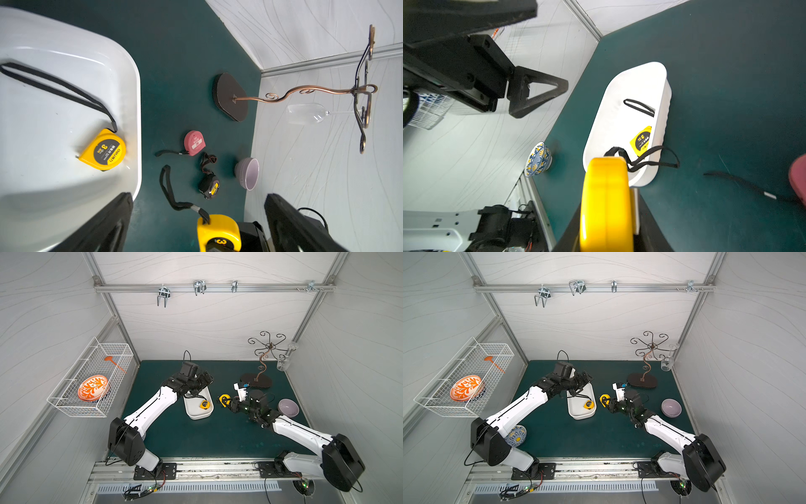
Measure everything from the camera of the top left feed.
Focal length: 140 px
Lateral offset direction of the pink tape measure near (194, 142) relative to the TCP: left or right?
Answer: Left
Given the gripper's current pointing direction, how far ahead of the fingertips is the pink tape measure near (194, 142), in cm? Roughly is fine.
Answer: Around 25 centimeters
